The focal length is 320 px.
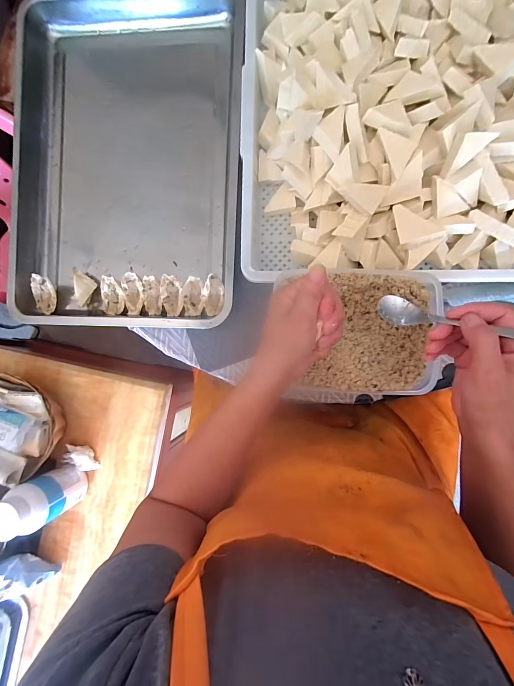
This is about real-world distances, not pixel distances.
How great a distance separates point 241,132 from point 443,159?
0.263m

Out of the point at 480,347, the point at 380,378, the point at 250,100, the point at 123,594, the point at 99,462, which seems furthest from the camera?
the point at 99,462

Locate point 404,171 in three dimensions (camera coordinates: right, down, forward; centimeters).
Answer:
(17.8, -20.7, 38.8)

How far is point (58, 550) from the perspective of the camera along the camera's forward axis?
2.050ft

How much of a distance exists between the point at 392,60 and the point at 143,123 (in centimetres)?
36.8

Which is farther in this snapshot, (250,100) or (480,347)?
(250,100)

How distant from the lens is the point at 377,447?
418 millimetres

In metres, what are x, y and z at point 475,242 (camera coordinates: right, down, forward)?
(0.280, -0.129, 0.414)

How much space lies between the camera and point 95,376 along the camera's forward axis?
64.0cm

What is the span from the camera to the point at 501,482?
296 mm

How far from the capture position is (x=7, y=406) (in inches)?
22.42

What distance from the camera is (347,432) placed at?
439mm

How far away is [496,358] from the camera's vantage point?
270 mm

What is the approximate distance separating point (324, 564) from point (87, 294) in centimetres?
46.6

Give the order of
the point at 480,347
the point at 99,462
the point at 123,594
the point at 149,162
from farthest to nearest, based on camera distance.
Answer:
the point at 99,462
the point at 149,162
the point at 480,347
the point at 123,594

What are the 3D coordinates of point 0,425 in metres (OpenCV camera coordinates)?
(-0.450, 0.145, 0.541)

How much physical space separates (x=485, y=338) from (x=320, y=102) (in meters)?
0.355

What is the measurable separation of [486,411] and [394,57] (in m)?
0.446

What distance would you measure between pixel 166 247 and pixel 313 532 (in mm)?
433

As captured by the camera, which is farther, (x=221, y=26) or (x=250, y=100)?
(x=221, y=26)

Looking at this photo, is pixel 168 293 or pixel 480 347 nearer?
pixel 480 347

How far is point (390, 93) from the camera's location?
1.325 feet

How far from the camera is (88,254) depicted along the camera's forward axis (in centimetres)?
50.4
